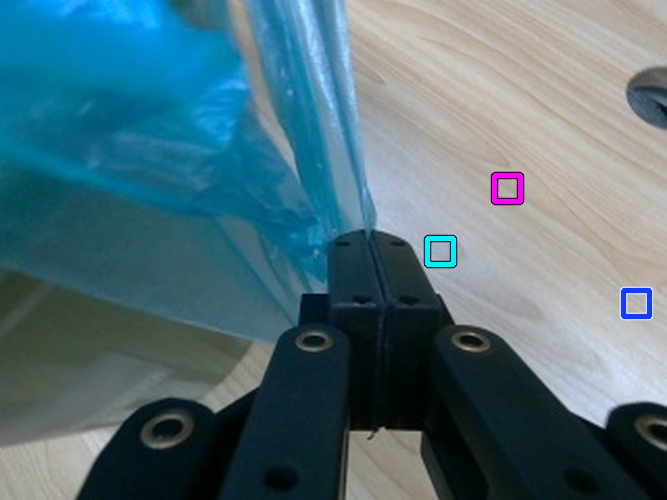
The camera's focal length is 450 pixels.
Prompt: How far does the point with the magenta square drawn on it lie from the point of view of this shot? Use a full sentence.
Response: From the viewpoint of this photo, the point with the magenta square drawn on it is 266 millimetres away.

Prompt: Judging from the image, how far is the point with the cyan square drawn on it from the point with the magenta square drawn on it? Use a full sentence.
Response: In the real scene, the point with the cyan square drawn on it and the point with the magenta square drawn on it are separated by 56 millimetres, point to point.

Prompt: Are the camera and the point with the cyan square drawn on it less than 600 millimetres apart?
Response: yes

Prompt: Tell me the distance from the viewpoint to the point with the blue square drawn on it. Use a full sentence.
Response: The camera is separated from the point with the blue square drawn on it by 235 millimetres.

